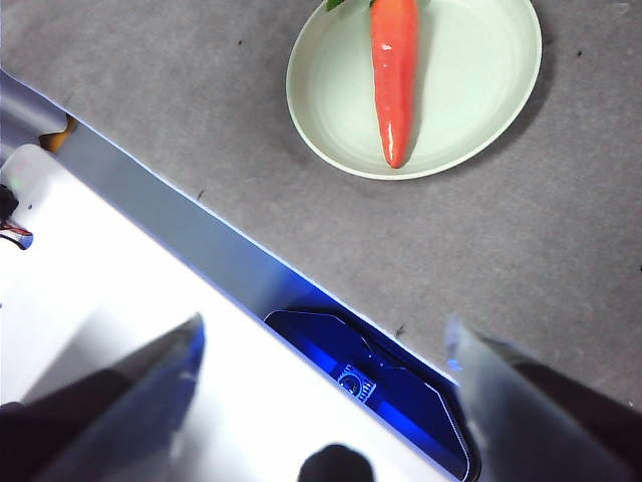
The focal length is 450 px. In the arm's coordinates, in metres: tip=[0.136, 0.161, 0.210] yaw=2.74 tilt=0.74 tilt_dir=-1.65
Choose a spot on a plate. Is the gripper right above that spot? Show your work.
Plate: at (479, 45)
Where the gripper would land: (406, 366)
Offset right in the picture: about 0.072 m
Offset up in the picture: about 0.246 m
Picture right, in the arm's axes = (cos(yaw), sin(yaw)) = (cos(2.74), sin(2.74)) = (-0.920, 0.391)
Picture up, in the arm's axes = (-sin(yaw), cos(yaw)) = (-0.391, -0.920)
Move = offset right * picture right + offset up * picture up = 0.072 * (-0.920, 0.391) + 0.246 * (-0.391, -0.920) = (-0.162, -0.198) m
Goal = tip + move = (0.136, 0.161) + (-0.162, -0.198) = (-0.026, -0.037) m
Length of the move = sqrt((-0.162)^2 + (-0.198)^2) = 0.256 m
Lined up (within 0.02 m)? 0.256 >= 0.02, so no
